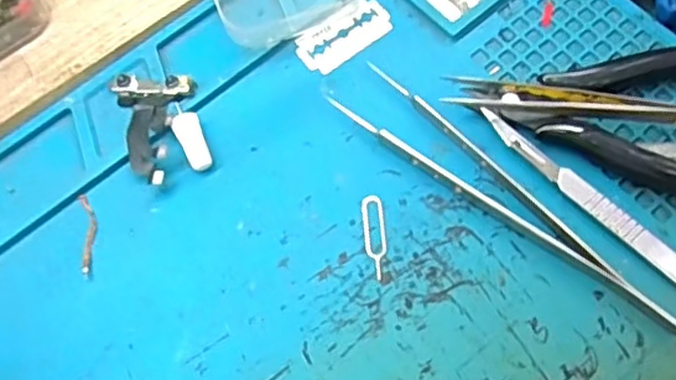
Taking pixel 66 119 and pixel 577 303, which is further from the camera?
pixel 66 119

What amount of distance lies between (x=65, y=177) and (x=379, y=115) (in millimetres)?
128

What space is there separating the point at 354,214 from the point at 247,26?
3.83 inches

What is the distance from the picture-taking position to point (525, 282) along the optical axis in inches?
10.20

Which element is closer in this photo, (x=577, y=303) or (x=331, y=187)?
(x=577, y=303)

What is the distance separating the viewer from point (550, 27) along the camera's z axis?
11.87 inches

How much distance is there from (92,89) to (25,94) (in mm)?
34

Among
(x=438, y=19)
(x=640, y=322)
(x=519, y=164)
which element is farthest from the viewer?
(x=438, y=19)

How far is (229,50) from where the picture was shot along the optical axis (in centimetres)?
30.4

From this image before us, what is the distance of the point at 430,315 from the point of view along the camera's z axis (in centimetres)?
25.8

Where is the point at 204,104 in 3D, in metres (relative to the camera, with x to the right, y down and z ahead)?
(-0.055, -0.035, 0.296)

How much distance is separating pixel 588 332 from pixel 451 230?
61mm

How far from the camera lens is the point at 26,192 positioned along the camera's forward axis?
11.38 inches

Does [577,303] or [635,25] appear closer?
[577,303]

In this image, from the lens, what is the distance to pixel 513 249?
0.264 metres

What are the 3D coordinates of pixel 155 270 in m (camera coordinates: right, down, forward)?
(-0.069, 0.030, 0.273)

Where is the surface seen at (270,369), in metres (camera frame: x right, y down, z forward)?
(-0.024, 0.064, 0.255)

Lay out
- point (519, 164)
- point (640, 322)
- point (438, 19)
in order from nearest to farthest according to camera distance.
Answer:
point (640, 322), point (519, 164), point (438, 19)

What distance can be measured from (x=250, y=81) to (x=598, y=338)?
170 millimetres

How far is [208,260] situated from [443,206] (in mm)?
92

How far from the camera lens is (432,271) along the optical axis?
26.4cm

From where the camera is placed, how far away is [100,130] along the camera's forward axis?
295 millimetres

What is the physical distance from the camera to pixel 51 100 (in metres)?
0.308
